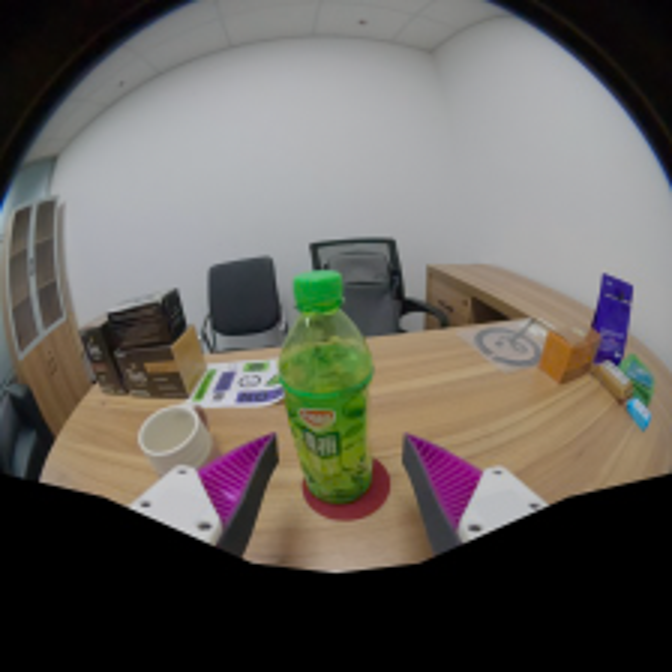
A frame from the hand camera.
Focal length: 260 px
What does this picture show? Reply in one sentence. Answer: A green drink bottle stands on a wooden table between two gripper fingers, with a mug, boxes and packets around it and office chairs behind.
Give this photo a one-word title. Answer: Bottle
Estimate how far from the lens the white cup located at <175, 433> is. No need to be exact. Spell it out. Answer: nine inches
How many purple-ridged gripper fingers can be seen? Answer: There are two purple-ridged gripper fingers.
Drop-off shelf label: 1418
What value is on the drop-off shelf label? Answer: The drop-off shelf label is 1418.
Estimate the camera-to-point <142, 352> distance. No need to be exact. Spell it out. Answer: thirteen inches
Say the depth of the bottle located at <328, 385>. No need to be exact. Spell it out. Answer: six inches
